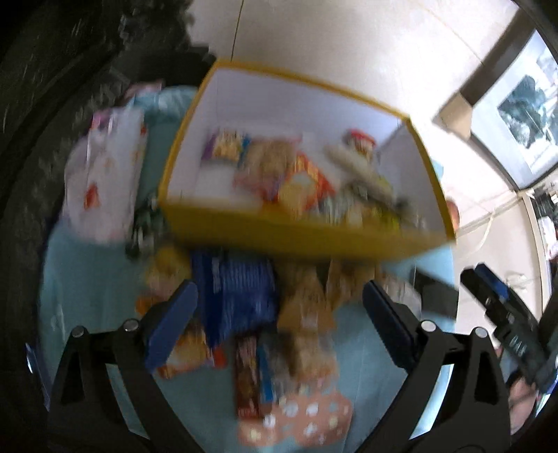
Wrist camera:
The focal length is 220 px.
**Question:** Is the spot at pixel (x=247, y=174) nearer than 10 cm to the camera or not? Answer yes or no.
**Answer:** no

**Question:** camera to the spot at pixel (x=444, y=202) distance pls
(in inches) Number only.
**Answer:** 8.9

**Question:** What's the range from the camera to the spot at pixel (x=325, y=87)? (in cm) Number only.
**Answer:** 26.0

